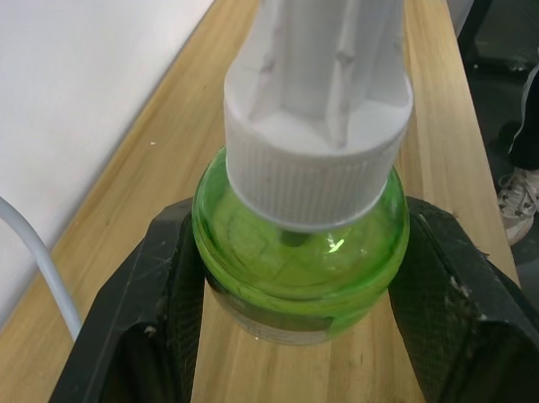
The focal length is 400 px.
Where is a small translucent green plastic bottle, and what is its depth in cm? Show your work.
Location: (295, 288)
Opposite edges: (194, 238), (399, 264)
Span in pixels = sqrt((399 - 194)^2 + (264 - 238)^2) = 207 px
True span: about 3.6 cm
Depth = focal length * true span / span in pixels = 400 * 3.6 / 207 = 7.0 cm
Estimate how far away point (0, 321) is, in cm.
22.9
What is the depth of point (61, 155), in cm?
26.7
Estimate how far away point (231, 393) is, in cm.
19.6
